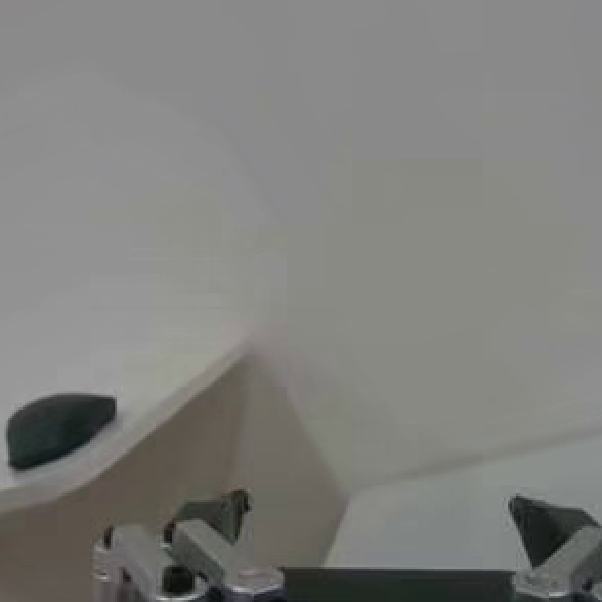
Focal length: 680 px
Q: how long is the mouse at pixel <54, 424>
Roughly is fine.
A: Approx. 9 cm.
